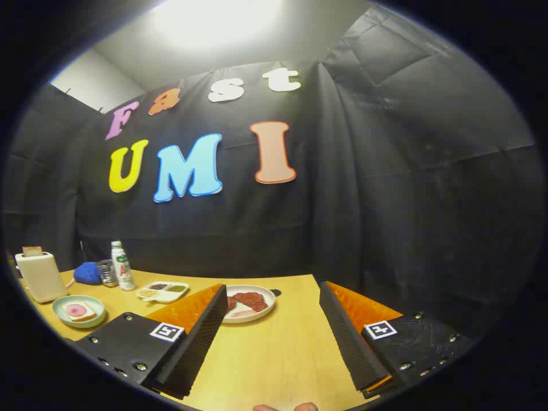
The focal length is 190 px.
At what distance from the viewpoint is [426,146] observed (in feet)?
1.683

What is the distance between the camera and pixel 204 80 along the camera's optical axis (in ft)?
2.691

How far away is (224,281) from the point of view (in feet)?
1.968

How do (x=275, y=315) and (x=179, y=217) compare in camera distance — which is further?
(x=179, y=217)

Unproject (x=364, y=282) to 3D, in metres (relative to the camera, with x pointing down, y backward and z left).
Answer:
(0.351, -0.630, -0.365)

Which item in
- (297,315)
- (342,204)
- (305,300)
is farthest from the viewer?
(342,204)

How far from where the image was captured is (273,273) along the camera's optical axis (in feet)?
2.259

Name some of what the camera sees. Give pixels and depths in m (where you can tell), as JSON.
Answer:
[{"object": "bread slice", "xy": [32, 250]}, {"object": "pale green plate", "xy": [96, 317]}, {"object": "white round plate", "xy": [266, 311], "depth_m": 0.334}, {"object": "small glass jar", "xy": [106, 273]}, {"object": "white divided tray", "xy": [163, 291], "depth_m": 0.448}, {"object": "cream toaster", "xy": [40, 278]}]

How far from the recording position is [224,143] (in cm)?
73.7

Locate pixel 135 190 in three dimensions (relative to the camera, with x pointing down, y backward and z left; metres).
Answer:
(-0.091, -0.735, 0.685)

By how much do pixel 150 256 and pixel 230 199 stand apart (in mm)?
495

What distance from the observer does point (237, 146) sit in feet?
2.404

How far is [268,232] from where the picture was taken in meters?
0.701

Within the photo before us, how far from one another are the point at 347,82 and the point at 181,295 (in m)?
1.240

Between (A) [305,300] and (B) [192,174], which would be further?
(B) [192,174]

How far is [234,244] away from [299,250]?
25.5 cm

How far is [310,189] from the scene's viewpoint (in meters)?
0.719

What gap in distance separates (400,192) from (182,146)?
36.51 inches
